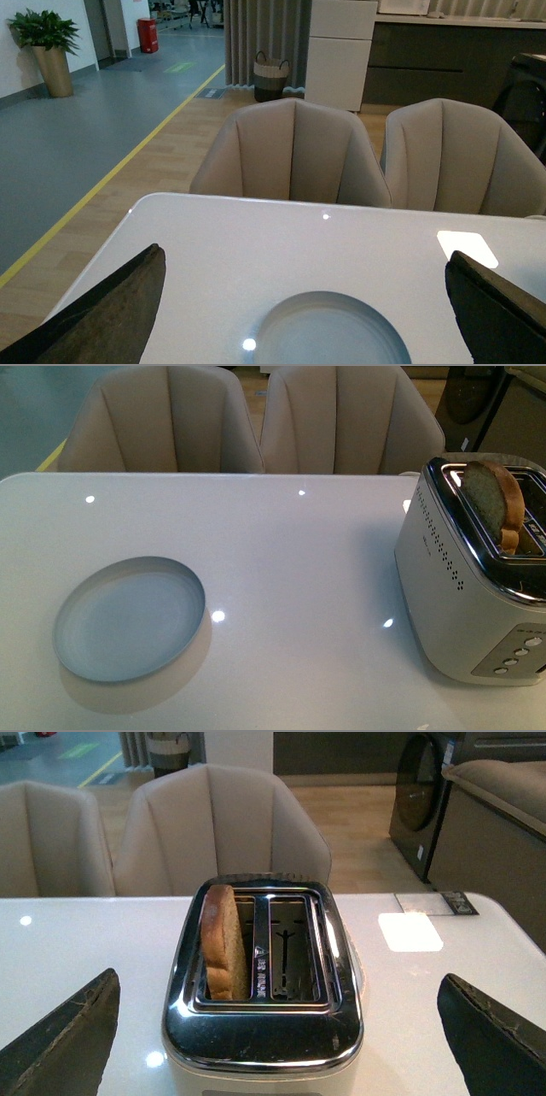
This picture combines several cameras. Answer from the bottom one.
Measured against the claw, the bread at (224, 943) lies left.
The gripper's vertical error to the toaster at (264, 992), expressed in its own frame, is fifteen centimetres down.
Along the tool axis, the bread at (224, 943) sits beyond the tool tip by eighteen centimetres.
The camera sees the toaster at (264, 992) at a depth of thirty-one centimetres.
